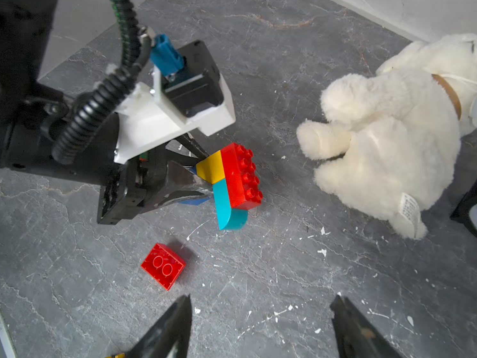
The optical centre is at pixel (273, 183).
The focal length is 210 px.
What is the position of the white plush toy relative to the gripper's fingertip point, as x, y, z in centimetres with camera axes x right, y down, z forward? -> (10.9, -9.6, 8.6)
